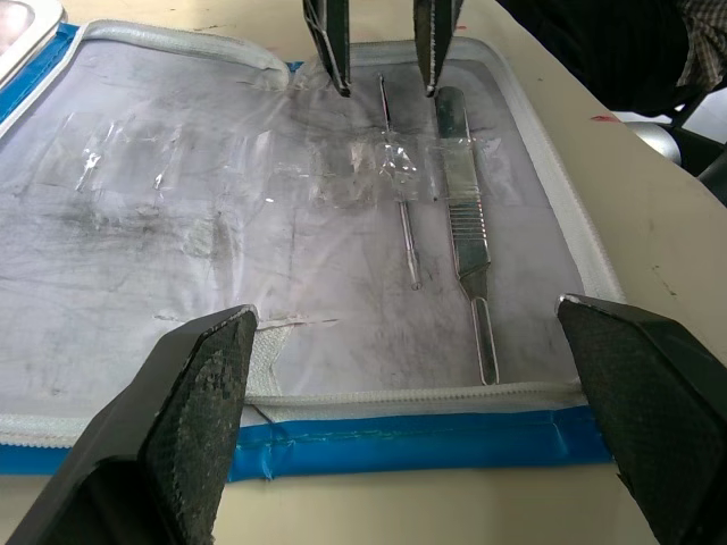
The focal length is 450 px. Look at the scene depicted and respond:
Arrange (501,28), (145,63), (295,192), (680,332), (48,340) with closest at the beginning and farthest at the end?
(680,332)
(48,340)
(295,192)
(145,63)
(501,28)

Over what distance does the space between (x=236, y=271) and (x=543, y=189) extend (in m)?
0.09

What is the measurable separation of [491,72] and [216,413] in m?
0.15

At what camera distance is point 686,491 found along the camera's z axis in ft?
0.20

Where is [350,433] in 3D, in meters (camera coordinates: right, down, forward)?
(-0.003, 0.032, 0.087)

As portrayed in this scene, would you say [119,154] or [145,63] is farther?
[145,63]

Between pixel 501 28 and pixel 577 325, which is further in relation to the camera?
pixel 501 28

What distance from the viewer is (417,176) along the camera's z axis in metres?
0.13

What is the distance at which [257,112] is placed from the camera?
0.509ft

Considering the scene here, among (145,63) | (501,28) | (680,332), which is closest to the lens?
(680,332)

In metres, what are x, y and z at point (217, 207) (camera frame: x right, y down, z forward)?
(-0.041, -0.018, 0.125)

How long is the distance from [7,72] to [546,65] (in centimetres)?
22.3

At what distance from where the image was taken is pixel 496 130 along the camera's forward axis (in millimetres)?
148

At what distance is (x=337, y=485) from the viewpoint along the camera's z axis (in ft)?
0.28

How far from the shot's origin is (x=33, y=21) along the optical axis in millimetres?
200

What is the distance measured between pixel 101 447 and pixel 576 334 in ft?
0.27

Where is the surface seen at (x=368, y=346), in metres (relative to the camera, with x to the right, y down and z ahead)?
(0.001, 0.017, 0.100)

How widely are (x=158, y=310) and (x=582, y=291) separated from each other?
10.2 cm

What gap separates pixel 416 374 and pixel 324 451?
2.5 centimetres

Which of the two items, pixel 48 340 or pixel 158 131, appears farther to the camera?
pixel 158 131

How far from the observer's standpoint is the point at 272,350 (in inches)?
3.91

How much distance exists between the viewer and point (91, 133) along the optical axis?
0.14 m

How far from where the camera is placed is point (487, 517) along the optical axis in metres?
0.08
